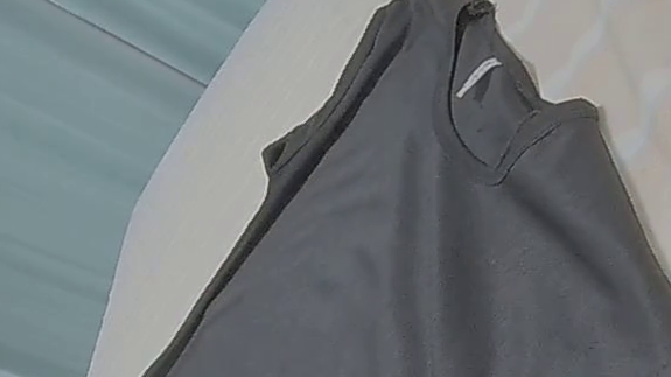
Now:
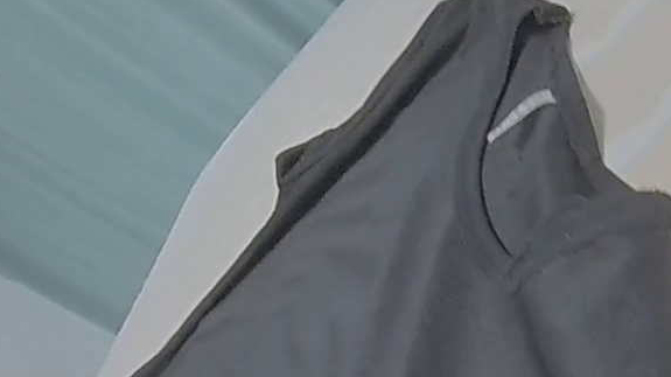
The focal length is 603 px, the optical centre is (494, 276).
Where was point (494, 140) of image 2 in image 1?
[460, 97]
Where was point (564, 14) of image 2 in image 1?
[489, 6]
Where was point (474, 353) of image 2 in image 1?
[483, 224]
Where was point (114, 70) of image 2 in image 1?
[31, 124]
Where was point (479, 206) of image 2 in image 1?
[459, 142]
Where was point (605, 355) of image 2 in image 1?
[569, 188]
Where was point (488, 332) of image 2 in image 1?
[489, 210]
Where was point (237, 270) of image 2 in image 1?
[239, 256]
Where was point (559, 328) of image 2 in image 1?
[539, 185]
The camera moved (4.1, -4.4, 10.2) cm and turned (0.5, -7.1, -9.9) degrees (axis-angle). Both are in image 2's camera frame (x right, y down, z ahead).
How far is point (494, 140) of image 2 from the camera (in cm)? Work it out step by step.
In image 1: (460, 97)
Lens distortion: small
Without the rotation = (460, 97) rotated by (-0.5, 7.1, 9.9) degrees = (565, 105)
Shift in x = 565 - 494 = 71 px
Pixels from centre = 565 - 494 = 71 px
Depth = (focal length · move right - pixels from centre · move ahead) / shift = (603 · 4.1 - 71 · 10.2) / 71 = (2472.3 - 724.2) / 71 = 1748.1 / 71 = 24.6 cm
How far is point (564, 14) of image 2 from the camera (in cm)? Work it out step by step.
In image 1: (489, 6)
Lens distortion: too large to triangulate
Estimated depth ≈ 27.8 cm
